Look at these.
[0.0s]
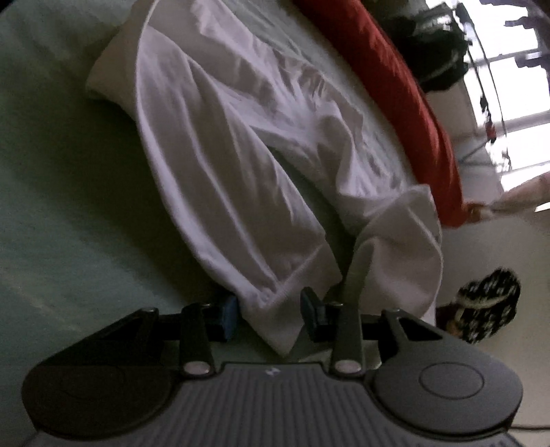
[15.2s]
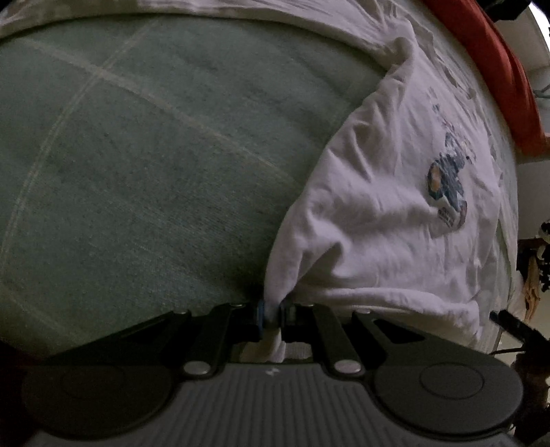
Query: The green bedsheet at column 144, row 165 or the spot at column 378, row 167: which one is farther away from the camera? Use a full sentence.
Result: Between the spot at column 378, row 167 and the green bedsheet at column 144, row 165, the one that lies farther from the camera is the spot at column 378, row 167.
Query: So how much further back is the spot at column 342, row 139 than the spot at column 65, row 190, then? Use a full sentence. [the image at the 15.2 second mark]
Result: Seen from the camera, the spot at column 342, row 139 lies further off than the spot at column 65, row 190 by about 6.0 centimeters.
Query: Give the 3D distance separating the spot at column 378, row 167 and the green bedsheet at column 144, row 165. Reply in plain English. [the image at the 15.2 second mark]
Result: Straight-line distance, the spot at column 378, row 167 to the green bedsheet at column 144, row 165: 14.2 centimeters.
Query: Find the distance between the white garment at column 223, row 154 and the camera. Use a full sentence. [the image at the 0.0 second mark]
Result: The white garment at column 223, row 154 lies at roughly 13.3 centimeters from the camera.
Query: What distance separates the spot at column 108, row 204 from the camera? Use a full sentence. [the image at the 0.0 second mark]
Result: Relative to the camera, the spot at column 108, row 204 sits at a depth of 9.2 centimeters.
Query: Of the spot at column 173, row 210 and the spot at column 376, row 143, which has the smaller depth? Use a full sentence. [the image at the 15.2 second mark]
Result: Of the spot at column 173, row 210 and the spot at column 376, row 143, nearest the camera position is the spot at column 173, row 210.
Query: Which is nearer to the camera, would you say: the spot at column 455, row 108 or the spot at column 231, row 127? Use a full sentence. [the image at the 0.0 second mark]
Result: Out of the spot at column 455, row 108 and the spot at column 231, row 127, closest to the camera is the spot at column 231, row 127.
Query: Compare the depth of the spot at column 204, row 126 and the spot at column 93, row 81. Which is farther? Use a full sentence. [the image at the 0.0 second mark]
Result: Between the spot at column 204, row 126 and the spot at column 93, row 81, the more distant from the lens is the spot at column 204, row 126.
